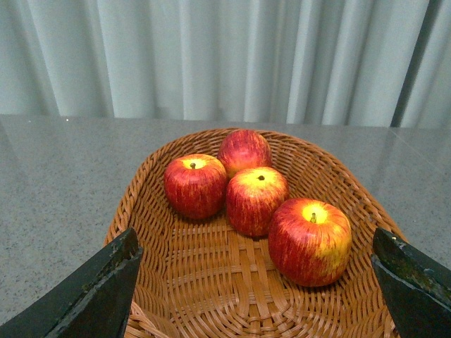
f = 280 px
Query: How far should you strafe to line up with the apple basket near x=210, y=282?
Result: 2.2cm to the left
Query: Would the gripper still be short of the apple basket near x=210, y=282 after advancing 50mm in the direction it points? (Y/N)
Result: Y
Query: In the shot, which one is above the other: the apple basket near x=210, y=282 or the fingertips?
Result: the fingertips
